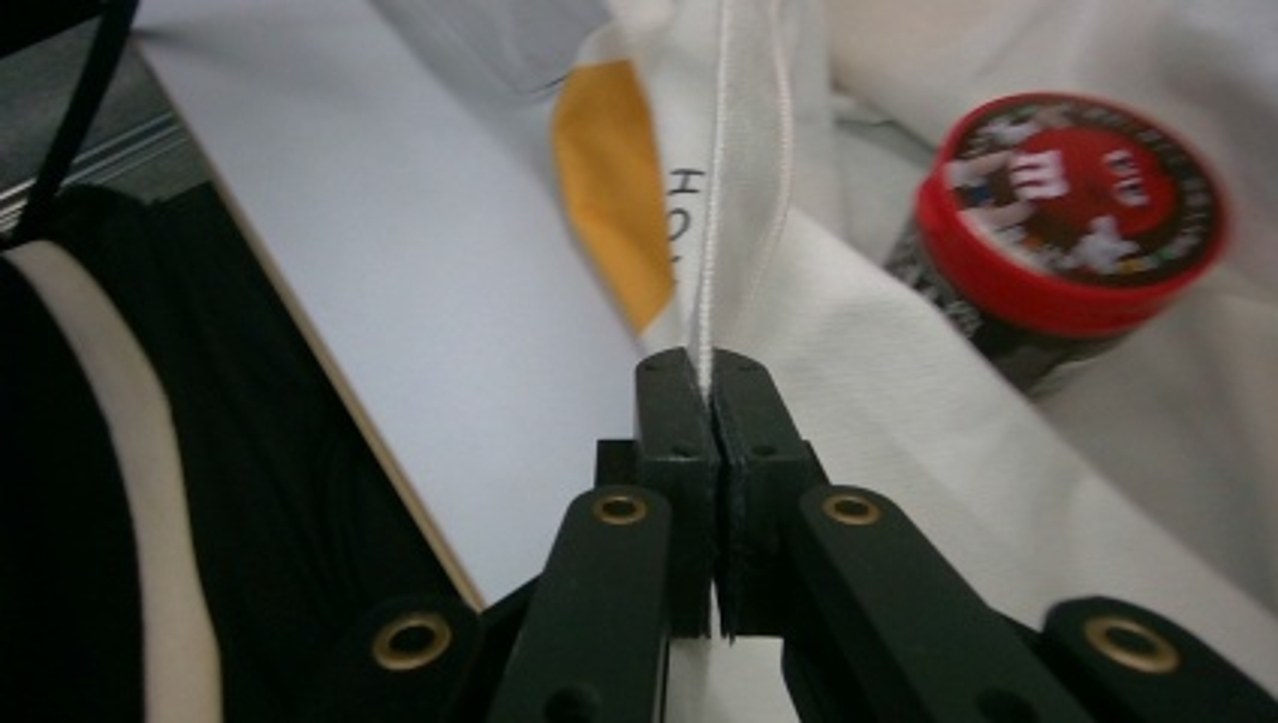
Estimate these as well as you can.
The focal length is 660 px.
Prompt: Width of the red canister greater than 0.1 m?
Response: No.

